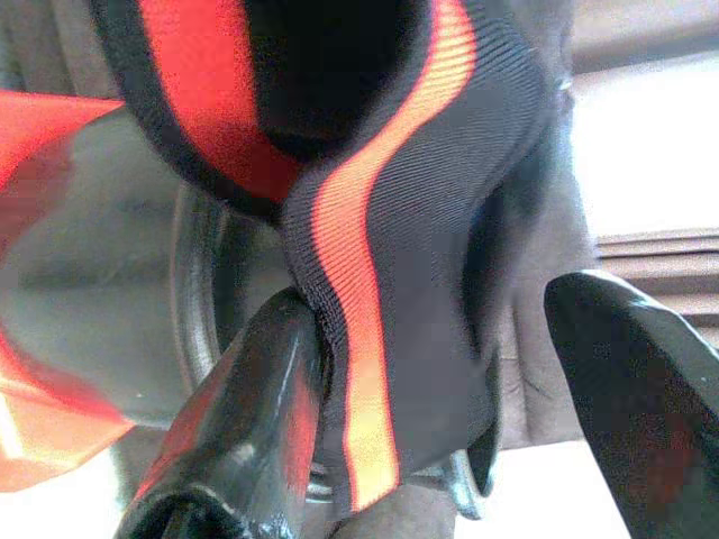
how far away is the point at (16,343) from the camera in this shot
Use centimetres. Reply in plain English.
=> Estimated at 28.3 centimeters.
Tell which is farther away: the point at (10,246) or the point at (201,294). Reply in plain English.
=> The point at (10,246), it's more distant.
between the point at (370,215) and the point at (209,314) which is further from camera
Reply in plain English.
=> The point at (209,314) is more distant.
